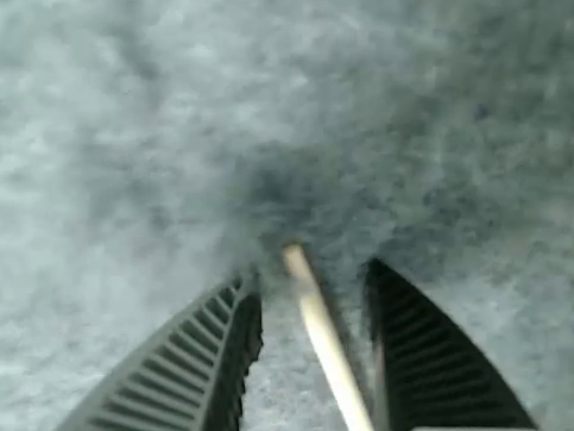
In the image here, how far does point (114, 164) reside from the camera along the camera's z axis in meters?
0.094

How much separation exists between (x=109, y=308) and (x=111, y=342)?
0.034 feet

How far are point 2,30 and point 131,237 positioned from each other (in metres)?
0.040

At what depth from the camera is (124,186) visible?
0.097 m

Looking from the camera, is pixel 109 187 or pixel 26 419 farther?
pixel 26 419

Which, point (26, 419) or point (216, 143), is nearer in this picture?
point (216, 143)

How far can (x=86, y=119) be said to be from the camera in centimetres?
9.0

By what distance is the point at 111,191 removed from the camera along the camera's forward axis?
0.320ft

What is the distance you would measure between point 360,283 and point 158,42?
0.195ft

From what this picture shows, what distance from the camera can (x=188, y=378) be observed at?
0.092 m

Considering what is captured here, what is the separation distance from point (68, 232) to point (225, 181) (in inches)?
1.26

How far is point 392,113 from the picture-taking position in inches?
3.51

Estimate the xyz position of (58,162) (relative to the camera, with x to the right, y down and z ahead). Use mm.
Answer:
(-39, -9, 94)

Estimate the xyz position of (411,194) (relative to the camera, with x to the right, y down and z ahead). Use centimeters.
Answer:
(2.3, -0.4, 9.7)

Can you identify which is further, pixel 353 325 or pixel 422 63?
pixel 353 325

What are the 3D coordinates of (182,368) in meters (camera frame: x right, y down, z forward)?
(-0.018, 0.026, 0.094)

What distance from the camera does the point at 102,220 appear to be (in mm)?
101

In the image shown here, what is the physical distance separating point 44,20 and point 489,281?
9.2 cm

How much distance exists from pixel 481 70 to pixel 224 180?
0.152ft

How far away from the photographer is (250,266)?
10.6cm

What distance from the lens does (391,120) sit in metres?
0.090
